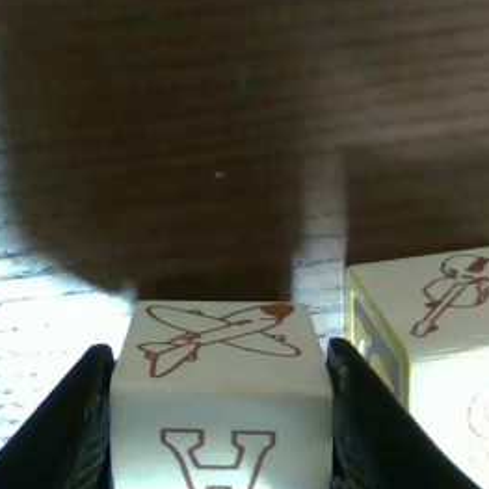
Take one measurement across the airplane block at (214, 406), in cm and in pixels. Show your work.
Real size ≈ 2.9 cm
Endpoints: (112, 406), (331, 406)
Apparent size = 331 − 112 = 219 px
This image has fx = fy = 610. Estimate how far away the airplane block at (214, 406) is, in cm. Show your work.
Distance from the camera = focal length × real size ÷ apparent size = 610 × 2.9 ÷ 219 = 8.1 cm
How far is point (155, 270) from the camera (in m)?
0.110
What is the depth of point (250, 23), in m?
0.099
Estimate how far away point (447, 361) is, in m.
0.087
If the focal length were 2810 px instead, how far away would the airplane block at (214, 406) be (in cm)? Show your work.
Distance from the camera = focal length × real size ÷ apparent size = 2810 × 2.9 ÷ 219 = 37.2 cm
